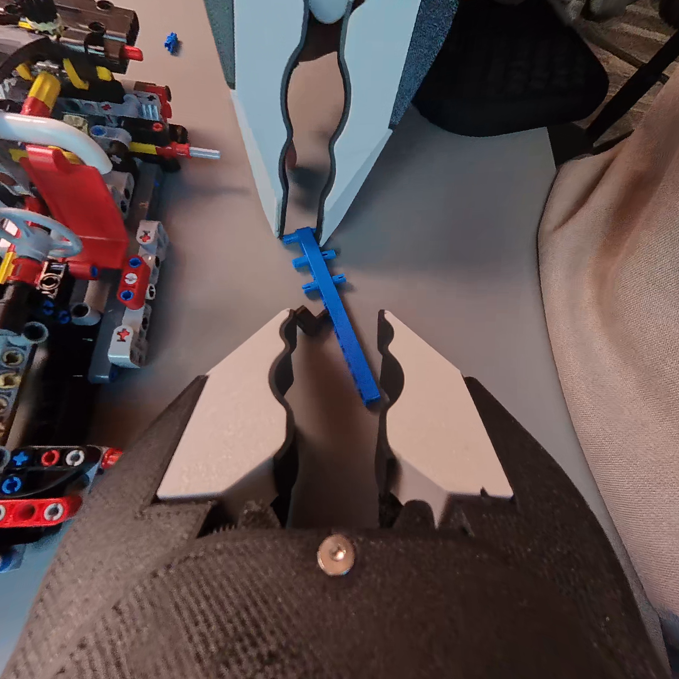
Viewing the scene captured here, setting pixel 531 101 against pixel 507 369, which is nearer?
pixel 507 369

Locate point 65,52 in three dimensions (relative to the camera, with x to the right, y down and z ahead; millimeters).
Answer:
(-113, -118, 129)

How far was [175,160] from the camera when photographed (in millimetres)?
171

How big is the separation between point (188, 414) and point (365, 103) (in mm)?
138

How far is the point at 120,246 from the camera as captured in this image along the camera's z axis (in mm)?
135

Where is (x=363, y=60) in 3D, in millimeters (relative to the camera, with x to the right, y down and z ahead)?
(9, -109, 123)

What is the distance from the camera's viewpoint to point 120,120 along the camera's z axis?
153 mm

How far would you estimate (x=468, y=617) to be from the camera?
4.3 cm

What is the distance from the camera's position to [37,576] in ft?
0.370

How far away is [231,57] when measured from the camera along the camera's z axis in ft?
0.395

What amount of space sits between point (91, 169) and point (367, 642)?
155 mm

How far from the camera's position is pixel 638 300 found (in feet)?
0.528

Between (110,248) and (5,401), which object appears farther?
(110,248)

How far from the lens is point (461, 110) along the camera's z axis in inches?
8.53

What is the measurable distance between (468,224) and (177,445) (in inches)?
8.05

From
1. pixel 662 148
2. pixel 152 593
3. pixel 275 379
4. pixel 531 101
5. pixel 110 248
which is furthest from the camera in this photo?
pixel 531 101

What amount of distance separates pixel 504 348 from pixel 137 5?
1.105 ft

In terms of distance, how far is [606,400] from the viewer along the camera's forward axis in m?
0.163

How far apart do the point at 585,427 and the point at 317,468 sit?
0.477 ft

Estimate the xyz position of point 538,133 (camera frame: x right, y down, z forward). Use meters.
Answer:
(0.155, -0.161, 0.244)

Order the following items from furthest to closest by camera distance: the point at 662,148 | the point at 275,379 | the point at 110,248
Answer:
the point at 662,148
the point at 110,248
the point at 275,379

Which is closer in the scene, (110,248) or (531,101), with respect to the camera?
(110,248)

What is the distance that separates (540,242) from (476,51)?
15.3 cm
